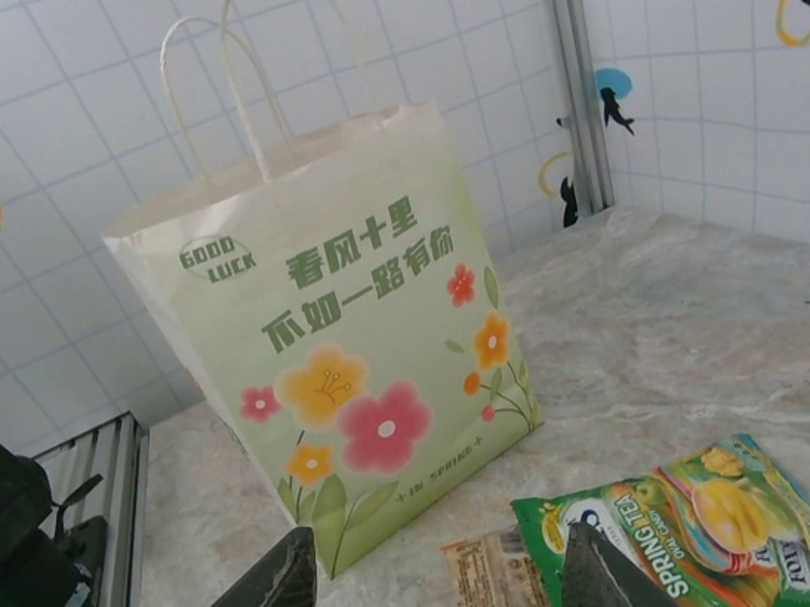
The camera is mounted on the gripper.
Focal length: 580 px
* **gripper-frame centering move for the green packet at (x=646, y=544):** 0.116 m right, 0.167 m down
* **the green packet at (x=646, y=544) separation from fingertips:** 0.266 m
